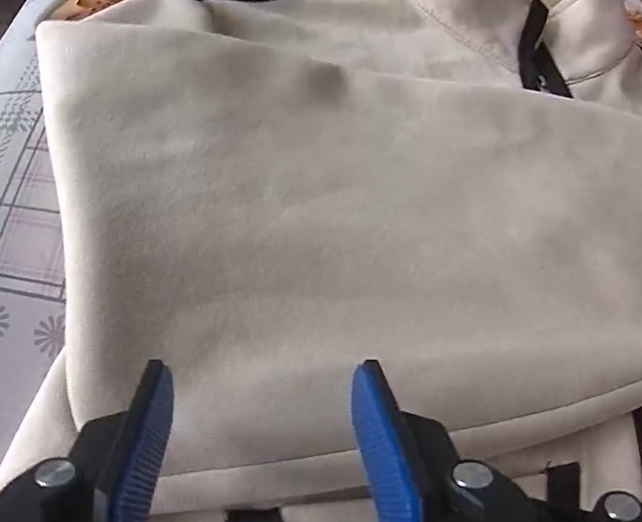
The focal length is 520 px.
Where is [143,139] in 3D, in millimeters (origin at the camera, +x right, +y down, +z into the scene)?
(-60, -42, 168)

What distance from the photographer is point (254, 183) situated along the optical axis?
0.173m

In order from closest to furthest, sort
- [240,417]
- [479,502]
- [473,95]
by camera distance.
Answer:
[479,502] → [240,417] → [473,95]

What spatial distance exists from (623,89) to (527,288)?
19.5cm

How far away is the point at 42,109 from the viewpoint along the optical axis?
0.618ft

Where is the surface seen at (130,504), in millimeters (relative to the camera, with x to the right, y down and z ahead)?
(-30, 41, 75)

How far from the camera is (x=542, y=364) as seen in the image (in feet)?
0.528

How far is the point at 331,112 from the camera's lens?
0.209 metres

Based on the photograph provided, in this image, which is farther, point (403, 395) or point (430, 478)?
point (403, 395)

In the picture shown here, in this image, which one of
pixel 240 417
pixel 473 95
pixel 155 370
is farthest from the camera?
pixel 473 95

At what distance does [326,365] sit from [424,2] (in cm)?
21.1

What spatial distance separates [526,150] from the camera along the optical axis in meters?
0.218

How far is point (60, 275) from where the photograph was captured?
155 mm

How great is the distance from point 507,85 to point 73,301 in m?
0.234

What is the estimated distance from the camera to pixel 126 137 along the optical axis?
16.6 cm

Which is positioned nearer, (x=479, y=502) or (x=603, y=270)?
(x=479, y=502)

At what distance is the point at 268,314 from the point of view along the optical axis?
148mm

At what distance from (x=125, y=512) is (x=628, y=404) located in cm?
17.7

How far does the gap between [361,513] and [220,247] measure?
88 millimetres

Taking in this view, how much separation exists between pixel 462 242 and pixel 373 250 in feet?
0.122

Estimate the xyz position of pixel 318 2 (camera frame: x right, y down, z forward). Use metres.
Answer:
(0.002, -0.142, 0.260)

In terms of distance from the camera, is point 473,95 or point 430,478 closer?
point 430,478

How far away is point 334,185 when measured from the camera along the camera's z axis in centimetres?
18.6
